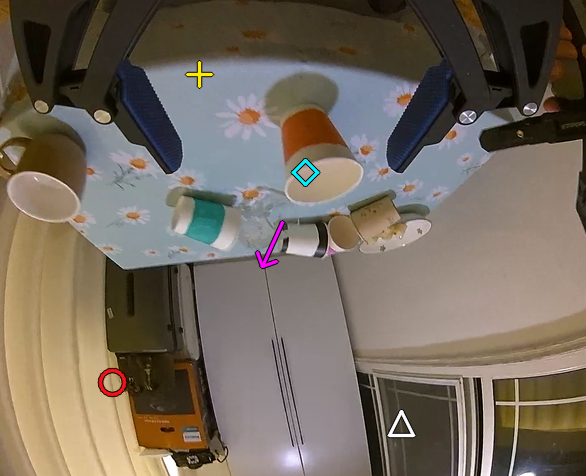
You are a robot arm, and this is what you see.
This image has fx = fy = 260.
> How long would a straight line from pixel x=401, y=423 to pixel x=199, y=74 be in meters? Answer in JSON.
{"answer_m": 1.753}
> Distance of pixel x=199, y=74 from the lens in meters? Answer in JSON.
{"answer_m": 0.185}
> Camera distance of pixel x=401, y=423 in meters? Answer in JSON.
{"answer_m": 1.140}
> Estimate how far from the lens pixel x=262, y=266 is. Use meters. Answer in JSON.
{"answer_m": 1.785}
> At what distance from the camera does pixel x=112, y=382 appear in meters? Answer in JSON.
{"answer_m": 0.884}
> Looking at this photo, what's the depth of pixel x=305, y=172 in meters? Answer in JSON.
{"answer_m": 0.249}
